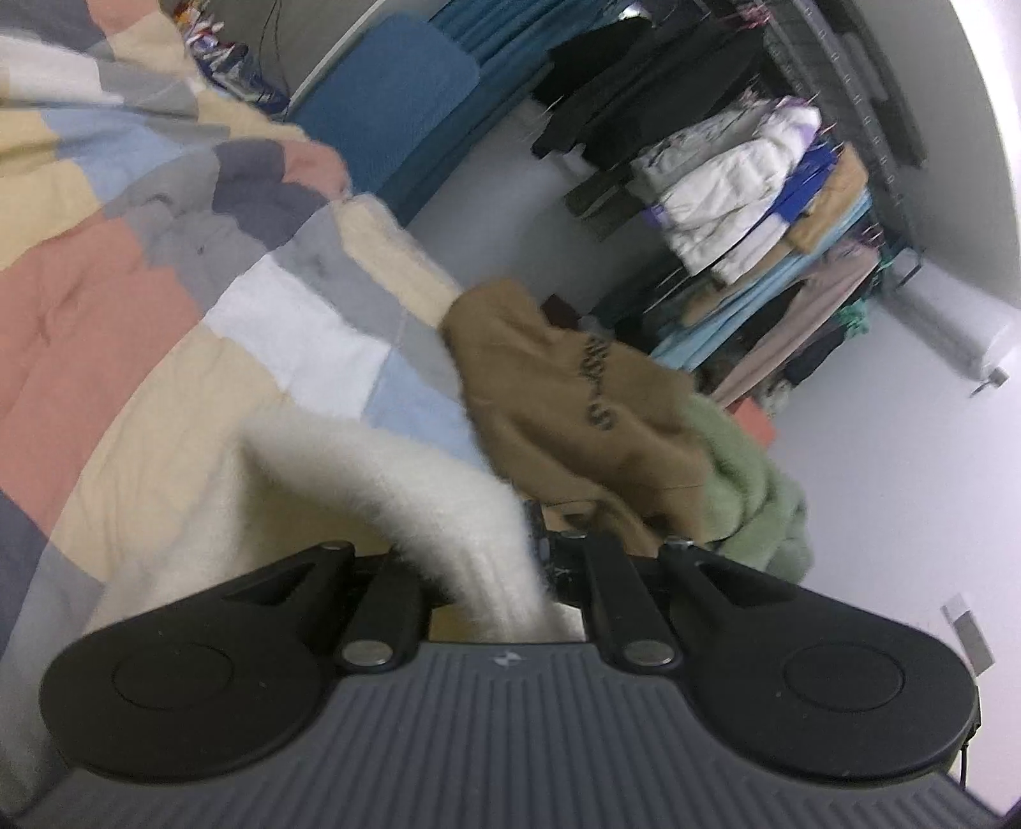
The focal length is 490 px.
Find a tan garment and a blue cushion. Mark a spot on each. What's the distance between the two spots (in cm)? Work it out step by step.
Tan garment: at (575, 416), depth ≈ 60.9 cm
Blue cushion: at (406, 76), depth ≈ 121.9 cm
Gap in the image plane ≈ 112.1 cm
Depth gap = 121.9 - 60.9 = 61.0 cm
Distance = sqrt(gap in the image plane^2 + depth gap^2) = sqrt(112.1^2 + 61.0^2) = 127.6 cm
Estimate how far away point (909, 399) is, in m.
1.875
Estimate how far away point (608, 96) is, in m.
1.260
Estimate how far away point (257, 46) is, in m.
1.045
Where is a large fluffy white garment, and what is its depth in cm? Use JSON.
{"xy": [721, 199], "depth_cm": 136.0}
